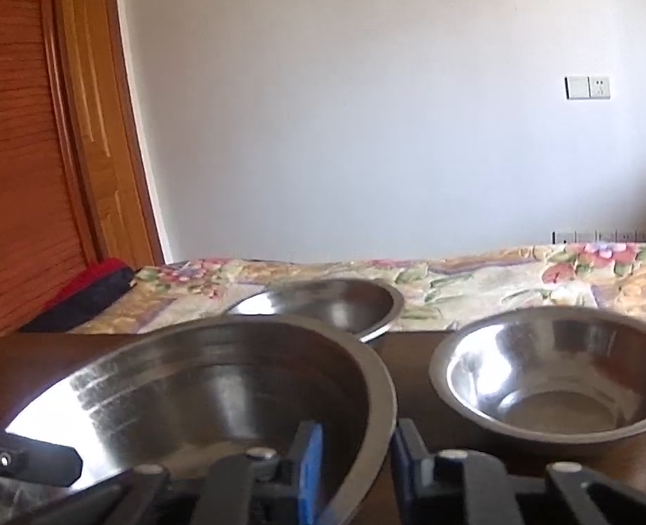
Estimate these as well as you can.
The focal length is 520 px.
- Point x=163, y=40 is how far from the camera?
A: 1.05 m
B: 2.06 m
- B
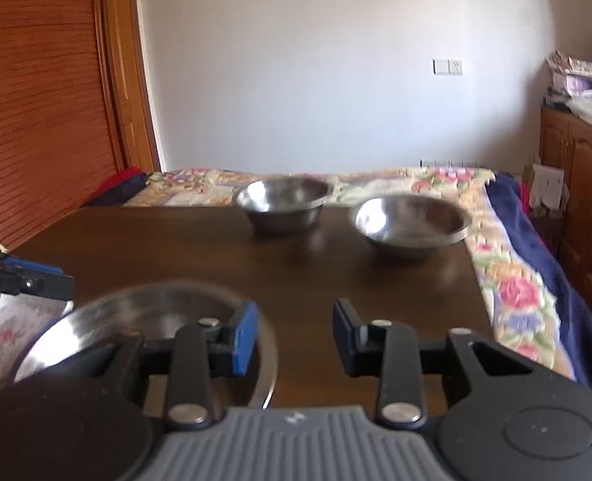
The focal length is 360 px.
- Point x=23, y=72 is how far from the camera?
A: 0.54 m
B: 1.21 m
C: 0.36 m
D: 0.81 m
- D
